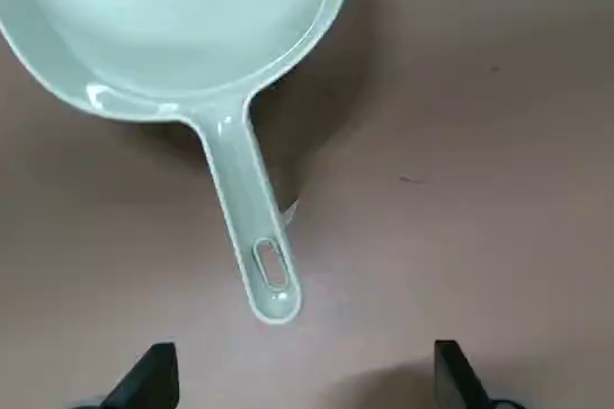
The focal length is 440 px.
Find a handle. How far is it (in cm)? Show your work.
Pixel: (223, 125)
Opposite edges: (215, 99), (274, 324)
Span in the image = sqrt((274 - 215)^2 + (324 - 99)^2) = 233 px
Physical span ≈ 14.6 cm
Distance from the camera = focal length * physical span / span in the image = 440 * 14.6 / 233 = 27.6 cm
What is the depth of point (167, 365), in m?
0.13
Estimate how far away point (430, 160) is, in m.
0.32
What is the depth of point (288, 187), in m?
0.32
